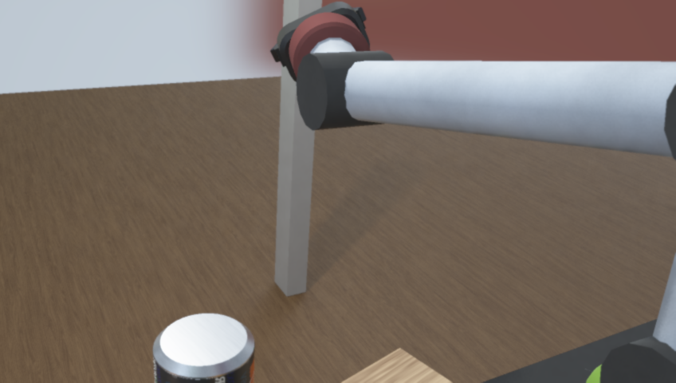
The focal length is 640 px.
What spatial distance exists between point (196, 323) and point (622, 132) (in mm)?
241

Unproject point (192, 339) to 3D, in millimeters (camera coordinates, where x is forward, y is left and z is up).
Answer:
(337, 77, -78)

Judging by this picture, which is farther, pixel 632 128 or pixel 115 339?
pixel 115 339

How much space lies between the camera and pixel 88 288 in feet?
7.279

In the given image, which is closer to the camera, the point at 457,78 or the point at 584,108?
the point at 584,108

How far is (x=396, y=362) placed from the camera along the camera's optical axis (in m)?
0.427

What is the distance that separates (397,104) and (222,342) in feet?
0.646

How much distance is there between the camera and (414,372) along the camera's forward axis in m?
0.419

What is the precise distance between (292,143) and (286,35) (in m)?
1.430

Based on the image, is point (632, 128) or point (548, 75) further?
point (548, 75)

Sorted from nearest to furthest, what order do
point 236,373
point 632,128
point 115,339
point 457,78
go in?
point 632,128 → point 236,373 → point 457,78 → point 115,339

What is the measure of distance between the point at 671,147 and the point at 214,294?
2.070 m

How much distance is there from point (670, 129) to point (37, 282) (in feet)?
7.589

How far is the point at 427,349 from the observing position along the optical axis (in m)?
2.033

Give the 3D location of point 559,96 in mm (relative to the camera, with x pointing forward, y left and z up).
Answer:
(333, -115, 50)

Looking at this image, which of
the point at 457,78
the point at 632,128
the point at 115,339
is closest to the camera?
the point at 632,128

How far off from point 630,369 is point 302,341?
1771 millimetres

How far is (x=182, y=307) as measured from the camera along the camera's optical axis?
215.3 centimetres

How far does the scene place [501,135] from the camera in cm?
38.3

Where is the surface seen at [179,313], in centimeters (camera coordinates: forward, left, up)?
(212.3, 52.6, -40.4)

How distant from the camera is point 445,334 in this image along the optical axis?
6.932 ft

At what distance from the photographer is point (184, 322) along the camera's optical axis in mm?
350

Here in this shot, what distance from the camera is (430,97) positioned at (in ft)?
1.332
